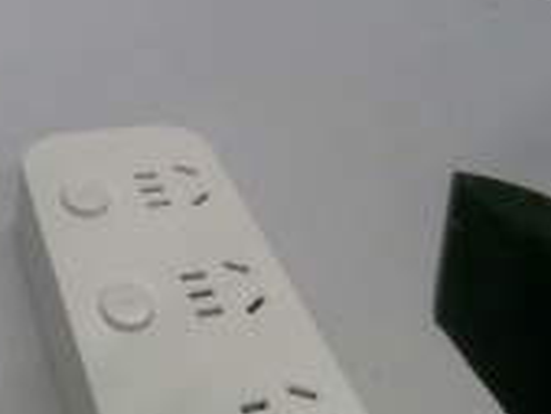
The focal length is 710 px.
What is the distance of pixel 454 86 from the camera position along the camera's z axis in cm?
37.3

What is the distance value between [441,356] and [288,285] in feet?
0.223

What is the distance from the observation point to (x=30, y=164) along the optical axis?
21.0 centimetres

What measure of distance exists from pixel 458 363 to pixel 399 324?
0.021 m

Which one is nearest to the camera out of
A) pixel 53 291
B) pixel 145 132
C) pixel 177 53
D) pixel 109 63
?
pixel 53 291

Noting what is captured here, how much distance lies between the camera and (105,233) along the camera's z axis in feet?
0.655

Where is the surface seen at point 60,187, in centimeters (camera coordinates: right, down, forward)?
(-6.5, -0.6, 20.7)

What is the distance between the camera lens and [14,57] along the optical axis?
0.292 metres

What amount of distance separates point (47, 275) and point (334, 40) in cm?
23.1

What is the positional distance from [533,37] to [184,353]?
0.331 m

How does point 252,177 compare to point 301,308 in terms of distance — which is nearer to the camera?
point 301,308

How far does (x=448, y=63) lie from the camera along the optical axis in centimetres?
39.0

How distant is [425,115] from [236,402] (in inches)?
8.25

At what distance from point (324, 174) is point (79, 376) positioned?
151 millimetres

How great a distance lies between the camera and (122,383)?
0.555ft

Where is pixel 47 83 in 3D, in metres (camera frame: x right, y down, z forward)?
(-0.096, -0.053, 0.287)

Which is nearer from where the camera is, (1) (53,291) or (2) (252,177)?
(1) (53,291)

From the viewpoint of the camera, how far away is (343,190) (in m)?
0.292

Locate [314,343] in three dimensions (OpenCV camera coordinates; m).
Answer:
(0.009, 0.036, 0.196)

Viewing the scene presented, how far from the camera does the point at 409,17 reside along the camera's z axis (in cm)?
41.6

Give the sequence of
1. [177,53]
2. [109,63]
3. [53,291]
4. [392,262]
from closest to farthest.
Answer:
[53,291], [392,262], [109,63], [177,53]

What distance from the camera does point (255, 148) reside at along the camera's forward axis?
0.969 feet

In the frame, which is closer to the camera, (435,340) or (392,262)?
(435,340)
